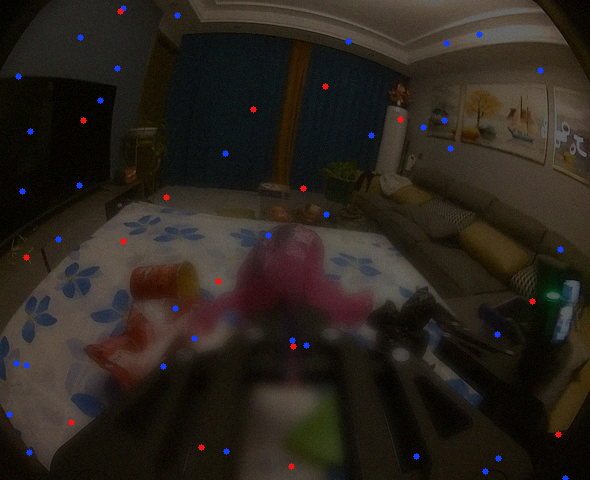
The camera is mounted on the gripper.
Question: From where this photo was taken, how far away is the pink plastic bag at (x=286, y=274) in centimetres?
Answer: 10

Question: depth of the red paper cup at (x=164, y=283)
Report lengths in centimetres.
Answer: 23

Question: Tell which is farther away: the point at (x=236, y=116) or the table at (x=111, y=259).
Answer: point at (x=236, y=116)

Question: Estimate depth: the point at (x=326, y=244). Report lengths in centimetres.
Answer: 55

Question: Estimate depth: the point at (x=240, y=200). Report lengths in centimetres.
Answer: 286

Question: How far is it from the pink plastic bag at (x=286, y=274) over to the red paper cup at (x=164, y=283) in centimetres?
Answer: 20

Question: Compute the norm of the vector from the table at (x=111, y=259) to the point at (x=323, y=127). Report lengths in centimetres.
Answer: 330

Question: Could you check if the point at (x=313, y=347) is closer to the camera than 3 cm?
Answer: No

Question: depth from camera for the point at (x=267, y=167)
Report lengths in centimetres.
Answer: 323

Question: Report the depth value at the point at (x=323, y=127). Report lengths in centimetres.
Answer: 306

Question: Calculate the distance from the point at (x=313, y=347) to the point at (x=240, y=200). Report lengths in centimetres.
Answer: 291

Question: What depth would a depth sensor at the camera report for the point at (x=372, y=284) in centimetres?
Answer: 41

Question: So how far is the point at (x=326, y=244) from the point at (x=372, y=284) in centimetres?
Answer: 17

